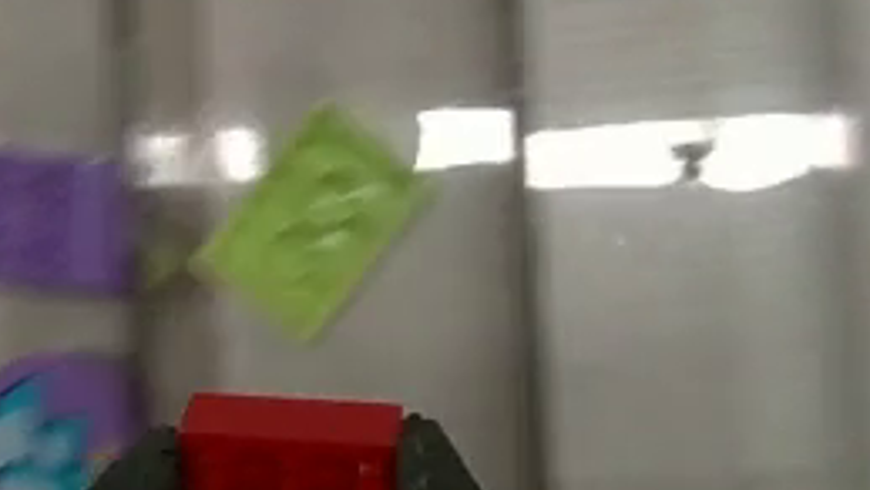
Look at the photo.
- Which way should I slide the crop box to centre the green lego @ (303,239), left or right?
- Left
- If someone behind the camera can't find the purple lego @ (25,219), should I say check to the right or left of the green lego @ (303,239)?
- Left
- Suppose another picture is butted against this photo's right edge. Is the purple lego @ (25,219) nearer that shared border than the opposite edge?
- No
